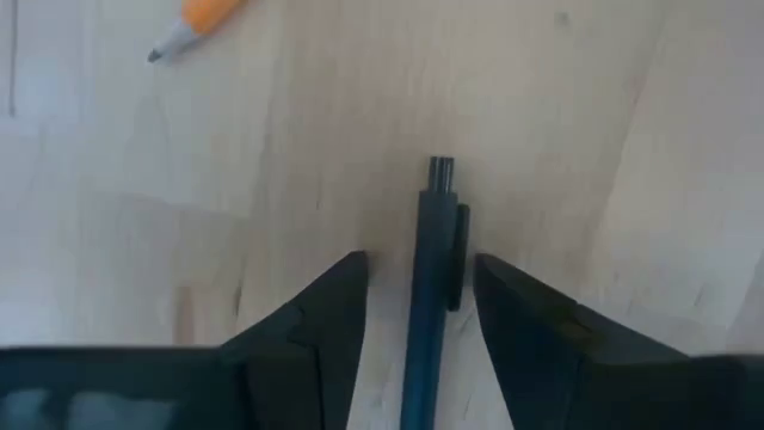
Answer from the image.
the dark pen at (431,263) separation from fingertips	0.015 metres
